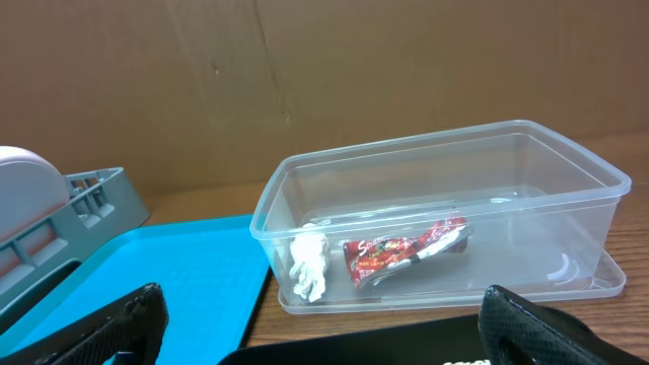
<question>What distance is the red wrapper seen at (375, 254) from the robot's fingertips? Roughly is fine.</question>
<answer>About 21 centimeters</answer>
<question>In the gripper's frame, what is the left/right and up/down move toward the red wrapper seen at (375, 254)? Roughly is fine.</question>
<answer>Right 5 centimeters; down 12 centimeters</answer>
